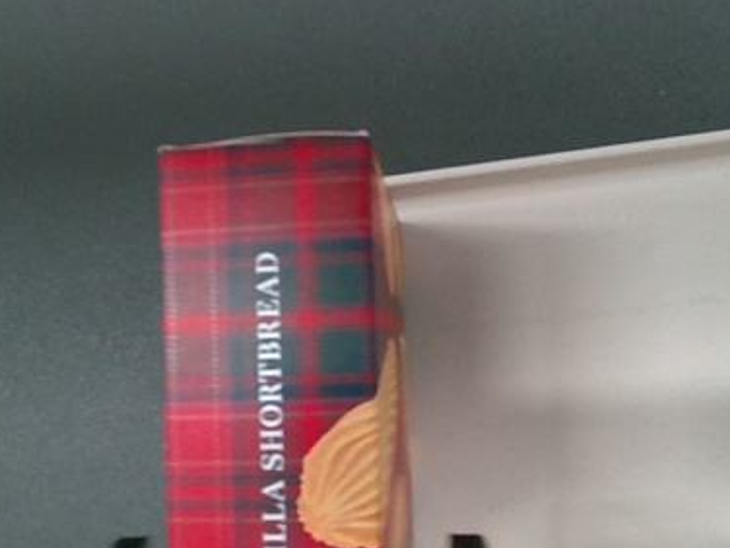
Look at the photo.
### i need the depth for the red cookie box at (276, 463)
Around 5.2 inches.

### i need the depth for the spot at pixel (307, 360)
Around 5.2 inches.

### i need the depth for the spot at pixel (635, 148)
Around 9.2 inches.

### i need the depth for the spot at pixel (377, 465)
Around 5.1 inches.

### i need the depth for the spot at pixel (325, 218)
Around 5.4 inches.

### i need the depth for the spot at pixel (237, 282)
Around 5.4 inches.

